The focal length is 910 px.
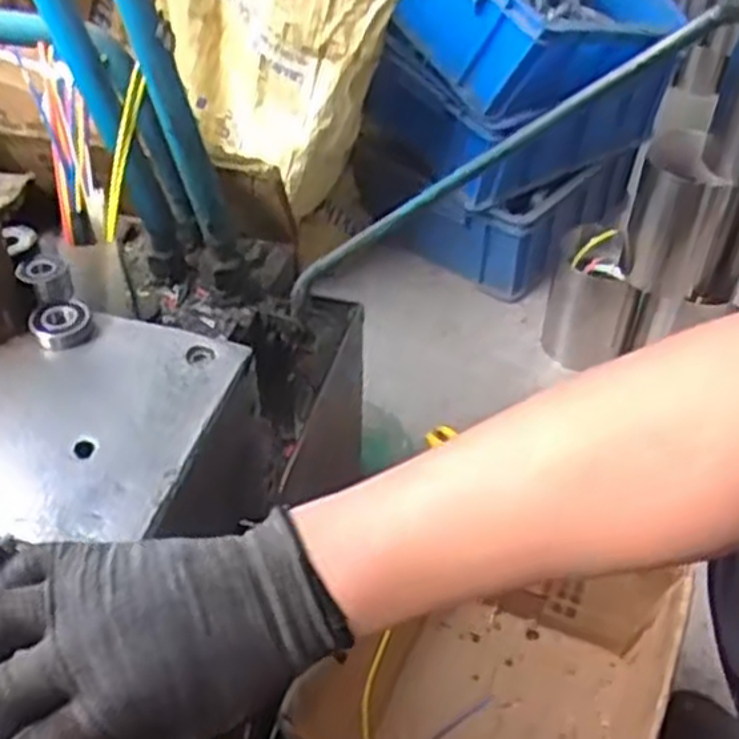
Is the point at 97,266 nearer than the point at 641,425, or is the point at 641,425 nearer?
the point at 641,425

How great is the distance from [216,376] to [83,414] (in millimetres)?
86

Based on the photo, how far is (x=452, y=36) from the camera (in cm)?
117.2

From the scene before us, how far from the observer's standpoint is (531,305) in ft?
4.63

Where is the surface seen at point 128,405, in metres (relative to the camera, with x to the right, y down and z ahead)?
(-0.151, 0.023, 0.576)

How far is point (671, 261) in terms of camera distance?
1.49 meters

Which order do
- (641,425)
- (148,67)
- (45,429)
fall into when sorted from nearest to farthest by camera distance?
(641,425)
(45,429)
(148,67)

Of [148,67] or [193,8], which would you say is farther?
[193,8]

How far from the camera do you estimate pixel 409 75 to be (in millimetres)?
1261

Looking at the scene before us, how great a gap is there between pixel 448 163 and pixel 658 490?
977mm

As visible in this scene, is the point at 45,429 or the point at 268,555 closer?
the point at 268,555

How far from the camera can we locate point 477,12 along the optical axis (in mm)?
1125

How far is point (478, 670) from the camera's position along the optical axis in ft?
3.04

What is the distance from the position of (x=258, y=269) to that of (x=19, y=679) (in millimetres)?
531

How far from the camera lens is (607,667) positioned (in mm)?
936

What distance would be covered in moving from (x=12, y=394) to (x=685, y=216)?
1089 mm

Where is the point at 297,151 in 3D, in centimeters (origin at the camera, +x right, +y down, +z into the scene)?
(-8.9, -27.1, 115.0)

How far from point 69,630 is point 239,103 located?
0.96 metres

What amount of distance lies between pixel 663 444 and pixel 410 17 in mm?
987

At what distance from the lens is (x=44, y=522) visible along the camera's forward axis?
0.51 m

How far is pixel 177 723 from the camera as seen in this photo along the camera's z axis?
0.36 meters

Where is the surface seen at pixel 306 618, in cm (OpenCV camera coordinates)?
(-2.7, 10.7, 38.8)

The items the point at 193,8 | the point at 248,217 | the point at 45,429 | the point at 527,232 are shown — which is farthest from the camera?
the point at 527,232
